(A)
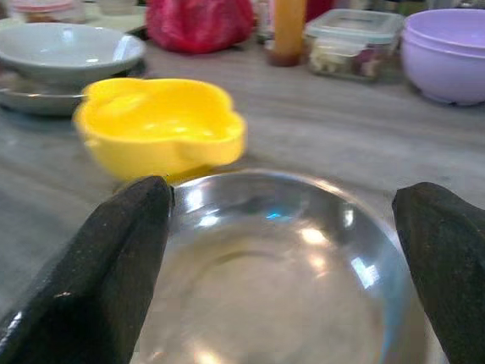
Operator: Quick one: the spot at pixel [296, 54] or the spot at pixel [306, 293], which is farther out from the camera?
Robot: the spot at pixel [296, 54]
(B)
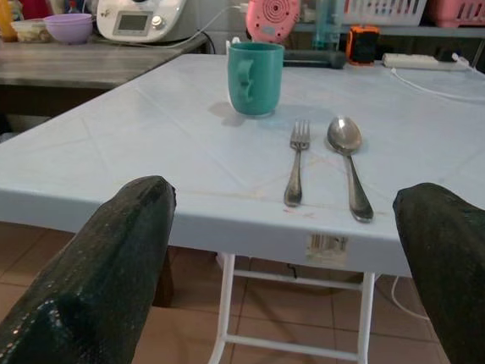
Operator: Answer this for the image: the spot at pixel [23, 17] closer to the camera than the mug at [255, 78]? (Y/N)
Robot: N
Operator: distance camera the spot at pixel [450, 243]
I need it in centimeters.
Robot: 7.4 centimetres
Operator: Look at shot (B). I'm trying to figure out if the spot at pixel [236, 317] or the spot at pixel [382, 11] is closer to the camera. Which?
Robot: the spot at pixel [382, 11]
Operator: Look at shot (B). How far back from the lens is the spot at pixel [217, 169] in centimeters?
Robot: 36.3 centimetres
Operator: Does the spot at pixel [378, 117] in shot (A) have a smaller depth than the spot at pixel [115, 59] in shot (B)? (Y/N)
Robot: Y
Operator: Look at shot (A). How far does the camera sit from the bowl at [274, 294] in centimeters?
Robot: 18.9 centimetres
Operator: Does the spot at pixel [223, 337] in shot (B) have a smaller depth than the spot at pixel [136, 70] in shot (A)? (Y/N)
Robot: N
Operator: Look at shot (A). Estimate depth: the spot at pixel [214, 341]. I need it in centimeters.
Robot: 16.9 centimetres
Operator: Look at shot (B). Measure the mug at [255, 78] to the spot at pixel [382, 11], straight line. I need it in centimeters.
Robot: 58.4 centimetres
